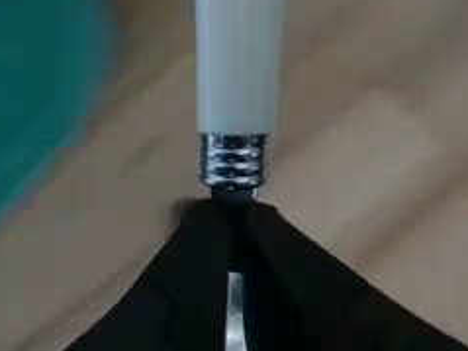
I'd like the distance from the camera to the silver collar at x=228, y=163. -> 10.4 centimeters
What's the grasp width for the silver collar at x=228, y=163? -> 1.1 centimeters
